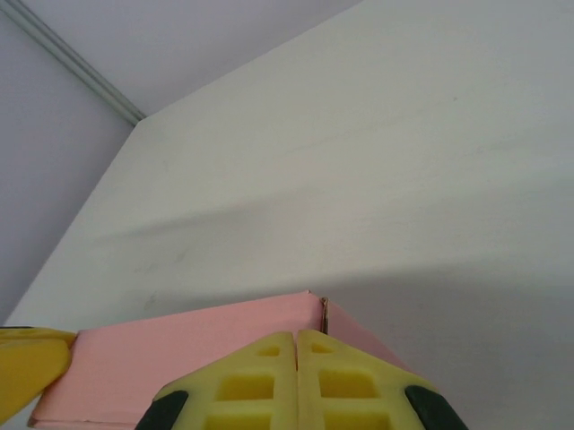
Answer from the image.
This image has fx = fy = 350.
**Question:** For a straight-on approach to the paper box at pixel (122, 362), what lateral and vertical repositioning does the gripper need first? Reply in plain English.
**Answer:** Shift 7.2cm to the left and 4.8cm down.

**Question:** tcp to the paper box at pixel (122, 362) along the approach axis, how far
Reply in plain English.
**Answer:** Approx. 3.6cm.

